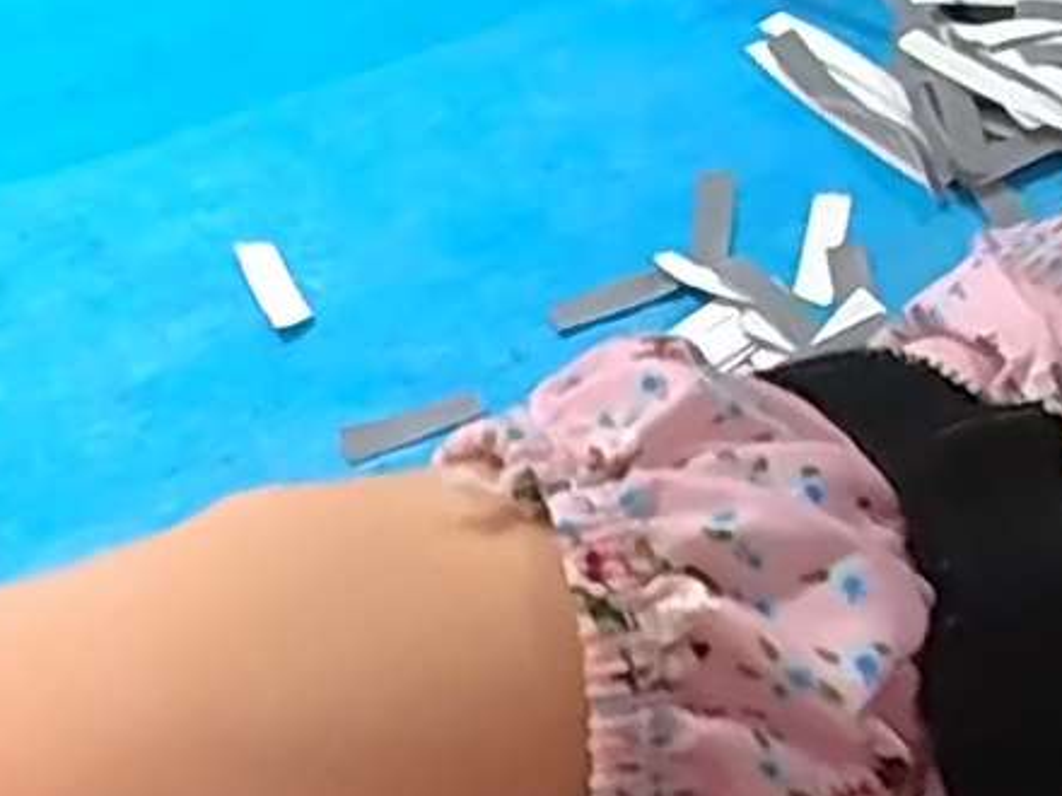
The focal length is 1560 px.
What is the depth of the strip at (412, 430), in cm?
50.0
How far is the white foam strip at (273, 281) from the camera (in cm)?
54.4
